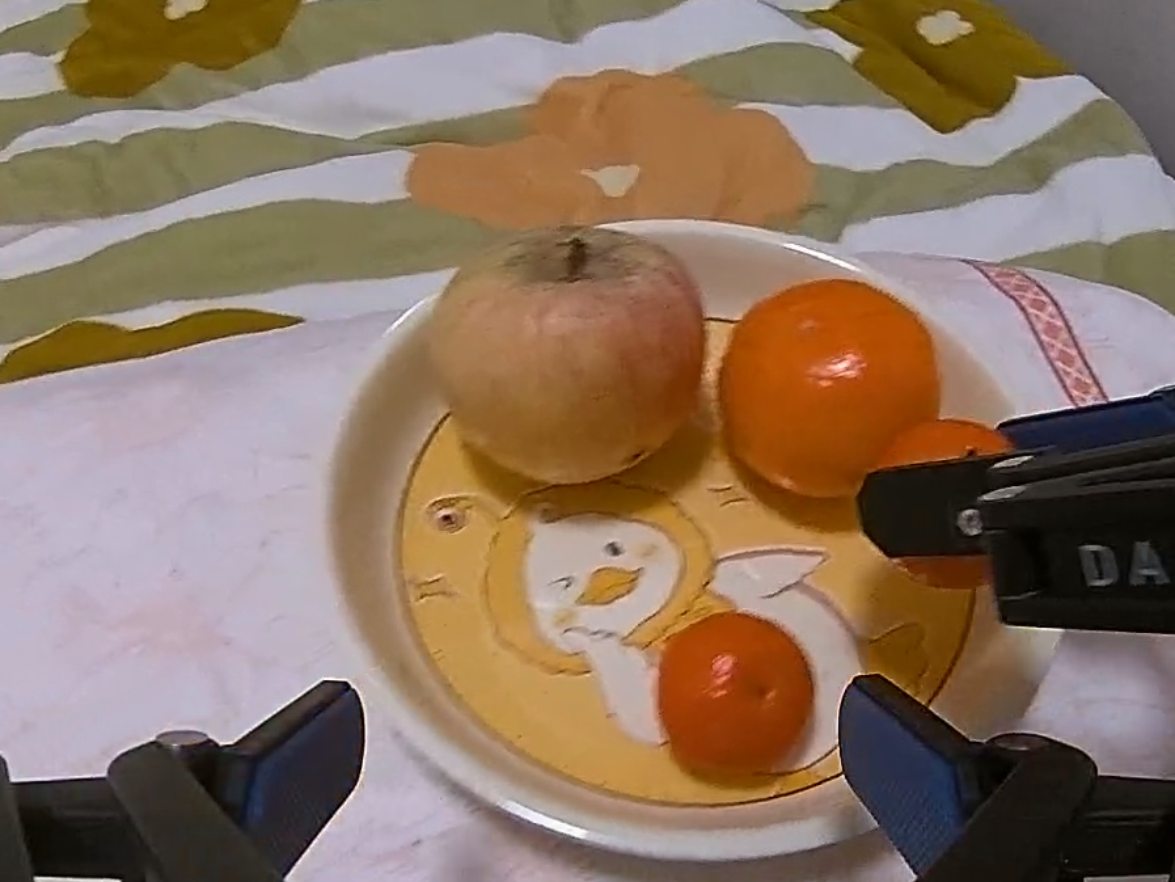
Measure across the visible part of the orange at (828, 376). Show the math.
Actual size ≈ 6.2 cm
Opposite edges: (738, 462), (903, 305)
Size in pixels = sqrt((903 - 738)^2 + (462 - 305)^2) = 228 px
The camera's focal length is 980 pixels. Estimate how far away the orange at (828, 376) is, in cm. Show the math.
Depth = focal length * actual size / size in pixels = 980 * 6.2 / 228 = 26.6 cm
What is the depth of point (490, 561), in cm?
26.4
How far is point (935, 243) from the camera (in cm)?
61.6
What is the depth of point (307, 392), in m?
0.308
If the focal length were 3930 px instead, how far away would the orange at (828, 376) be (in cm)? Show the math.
Depth = focal length * actual size / size in pixels = 3930 * 6.2 / 228 = 106.9 cm
